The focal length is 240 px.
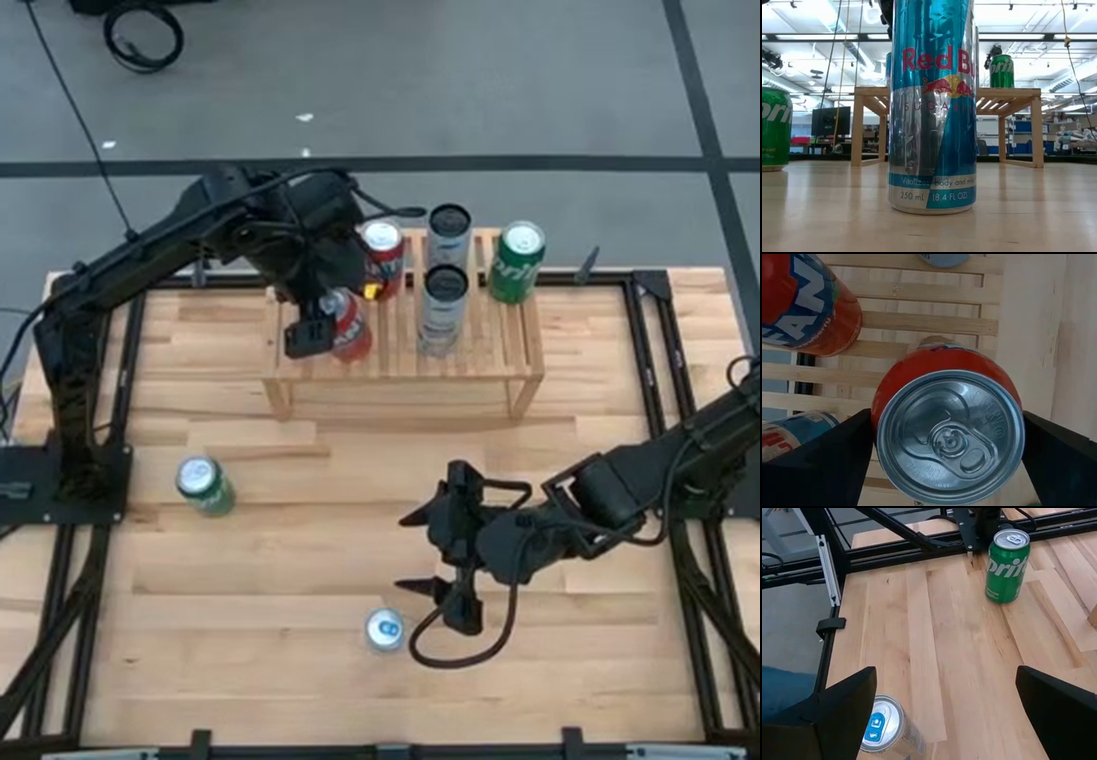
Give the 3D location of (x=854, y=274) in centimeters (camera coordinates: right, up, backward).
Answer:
(-6.9, 9.6, -21.3)

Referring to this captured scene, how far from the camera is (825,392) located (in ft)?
0.707

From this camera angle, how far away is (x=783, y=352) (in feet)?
0.709

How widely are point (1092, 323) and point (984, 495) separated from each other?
15.02 inches

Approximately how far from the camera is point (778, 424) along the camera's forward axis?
15.0 cm

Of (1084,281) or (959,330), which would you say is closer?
(959,330)

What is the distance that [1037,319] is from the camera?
1.207ft

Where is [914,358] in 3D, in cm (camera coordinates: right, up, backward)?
(-0.6, 0.9, -9.4)

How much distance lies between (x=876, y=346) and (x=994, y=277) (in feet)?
0.391

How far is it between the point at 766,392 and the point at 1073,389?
40.5cm

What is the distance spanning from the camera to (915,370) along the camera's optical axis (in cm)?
8.7

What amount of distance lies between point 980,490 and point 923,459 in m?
0.026

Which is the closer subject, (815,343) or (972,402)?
(972,402)

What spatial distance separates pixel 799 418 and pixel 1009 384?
15.3 centimetres

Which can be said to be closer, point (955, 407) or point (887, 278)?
point (955, 407)

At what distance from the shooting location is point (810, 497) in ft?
0.180

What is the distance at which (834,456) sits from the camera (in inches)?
2.58

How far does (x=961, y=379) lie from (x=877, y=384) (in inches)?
5.49

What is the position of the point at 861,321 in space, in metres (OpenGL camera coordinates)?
(-0.060, 0.051, -0.206)

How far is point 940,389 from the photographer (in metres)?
0.085

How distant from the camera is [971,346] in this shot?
21.0 cm

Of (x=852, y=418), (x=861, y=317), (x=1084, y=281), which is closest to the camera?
(x=852, y=418)

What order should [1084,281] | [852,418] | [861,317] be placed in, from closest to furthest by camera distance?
[852,418], [861,317], [1084,281]
